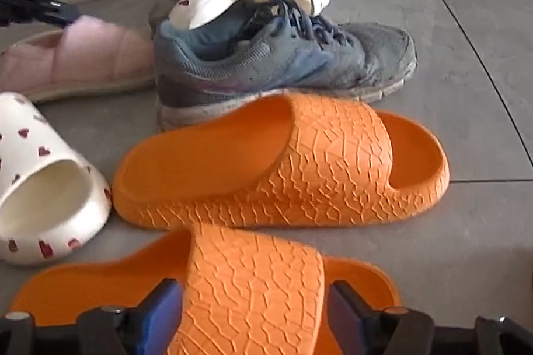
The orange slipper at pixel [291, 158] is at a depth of 26.8 cm.
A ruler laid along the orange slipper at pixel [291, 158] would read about 24.9 cm.
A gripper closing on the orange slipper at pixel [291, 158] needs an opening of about 9.0 cm.
